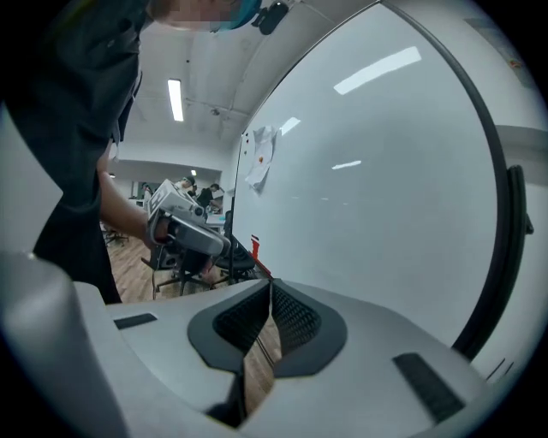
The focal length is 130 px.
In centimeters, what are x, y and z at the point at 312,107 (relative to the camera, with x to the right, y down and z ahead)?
(11.1, -33.0, 31.0)

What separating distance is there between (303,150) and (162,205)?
1.189ft

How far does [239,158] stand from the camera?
1.021m

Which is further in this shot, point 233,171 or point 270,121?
point 233,171

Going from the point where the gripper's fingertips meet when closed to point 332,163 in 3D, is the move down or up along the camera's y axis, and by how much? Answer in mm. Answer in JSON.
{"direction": "up", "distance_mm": 174}

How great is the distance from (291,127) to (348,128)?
0.765ft

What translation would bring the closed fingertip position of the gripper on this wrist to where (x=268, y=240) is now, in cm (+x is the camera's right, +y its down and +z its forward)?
(-1.9, 3.7, 39.3)

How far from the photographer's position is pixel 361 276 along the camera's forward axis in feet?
0.639

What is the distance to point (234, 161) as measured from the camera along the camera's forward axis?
328.9 cm

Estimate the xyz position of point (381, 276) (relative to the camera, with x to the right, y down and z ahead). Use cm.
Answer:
(17.3, 9.6, 16.5)

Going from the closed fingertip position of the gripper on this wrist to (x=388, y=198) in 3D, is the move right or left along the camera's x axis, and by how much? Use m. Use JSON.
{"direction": "right", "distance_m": 0.187}

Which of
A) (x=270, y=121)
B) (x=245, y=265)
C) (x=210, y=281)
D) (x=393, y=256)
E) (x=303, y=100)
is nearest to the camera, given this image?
(x=393, y=256)

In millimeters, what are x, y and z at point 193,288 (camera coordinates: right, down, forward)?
(-1039, 911, 1382)

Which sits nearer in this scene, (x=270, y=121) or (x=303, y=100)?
(x=303, y=100)

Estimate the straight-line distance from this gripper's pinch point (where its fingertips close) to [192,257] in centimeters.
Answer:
16.4

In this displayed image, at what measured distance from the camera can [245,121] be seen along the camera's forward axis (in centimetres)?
266.2

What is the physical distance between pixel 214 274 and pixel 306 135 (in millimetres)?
2081

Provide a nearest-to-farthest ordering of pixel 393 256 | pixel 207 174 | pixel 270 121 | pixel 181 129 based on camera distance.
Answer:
1. pixel 393 256
2. pixel 270 121
3. pixel 181 129
4. pixel 207 174

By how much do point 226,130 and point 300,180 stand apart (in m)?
3.790

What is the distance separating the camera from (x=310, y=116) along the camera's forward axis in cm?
31.8

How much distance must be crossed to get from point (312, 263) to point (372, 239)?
15.4 cm

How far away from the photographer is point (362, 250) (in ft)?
0.658

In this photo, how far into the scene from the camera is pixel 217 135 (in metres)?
3.458

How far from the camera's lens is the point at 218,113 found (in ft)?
6.924

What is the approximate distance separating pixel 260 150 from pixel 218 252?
556mm

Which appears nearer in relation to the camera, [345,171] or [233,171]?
[345,171]

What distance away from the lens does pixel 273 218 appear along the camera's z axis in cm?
47.2
